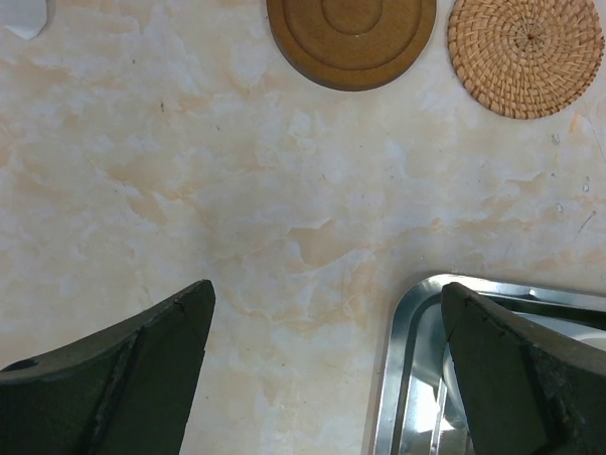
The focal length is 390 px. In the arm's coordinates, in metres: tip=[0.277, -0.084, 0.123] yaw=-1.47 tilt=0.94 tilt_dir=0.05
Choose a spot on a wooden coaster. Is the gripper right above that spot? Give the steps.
Wooden coaster: pixel (347, 44)
Spot straight below the gripper: (318, 282)
Error right in the image ≈ 0.019 m
Error up in the image ≈ 0.152 m
Image right, in the arm's axes = (cos(yaw), sin(yaw)) = (cos(-1.47), sin(-1.47)) = (0.101, -0.995)
Image up, in the arm's axes = (-sin(yaw), cos(yaw)) = (0.995, 0.101)
Move = error right · image right + error up · image up = 0.019 · (0.101, -0.995) + 0.152 · (0.995, 0.101) = (0.153, -0.004) m
Target = tip + move = (0.277, -0.084) + (0.153, -0.004) = (0.430, -0.088) m
Distance to move = √(0.153² + (-0.004)²) = 0.153 m
Lined up (within 0.02 m)? 0.153 ≥ 0.02, so no
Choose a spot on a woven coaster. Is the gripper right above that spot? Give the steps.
Woven coaster: pixel (526, 55)
Spot straight below the gripper: (318, 282)
Error right in the image ≈ 0.141 m
Error up in the image ≈ 0.151 m
Image right, in the arm's axes = (cos(yaw), sin(yaw)) = (cos(-1.47), sin(-1.47)) = (0.101, -0.995)
Image up, in the arm's axes = (-sin(yaw), cos(yaw)) = (0.995, 0.101)
Move = error right · image right + error up · image up = 0.141 · (0.101, -0.995) + 0.151 · (0.995, 0.101) = (0.164, -0.125) m
Target = tip + move = (0.277, -0.084) + (0.164, -0.125) = (0.441, -0.209) m
Distance to move = √(0.164² + (-0.125)²) = 0.206 m
Lined up (within 0.02 m)? 0.206 ≥ 0.02, so no
